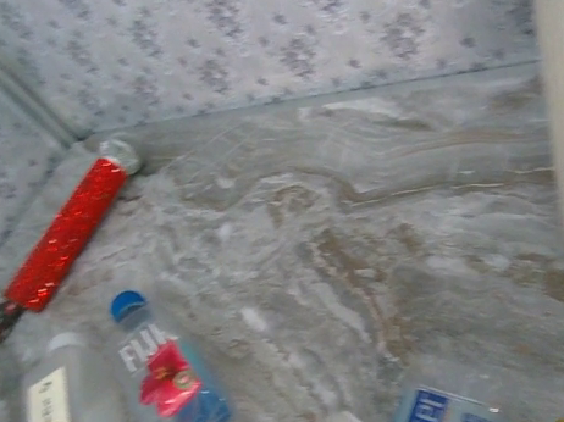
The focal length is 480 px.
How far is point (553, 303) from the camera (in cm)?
29.2
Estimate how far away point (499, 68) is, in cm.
43.0
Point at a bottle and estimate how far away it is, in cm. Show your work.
Pixel: (180, 406)
Edges: (125, 398), (198, 351)
Apparent span = sqrt((198 - 125)^2 + (398 - 351)^2) = 87 px
Real span: about 5.8 cm
Depth = focal length * real span / apparent span = 480 * 5.8 / 87 = 32.0 cm
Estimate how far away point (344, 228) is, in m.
0.396
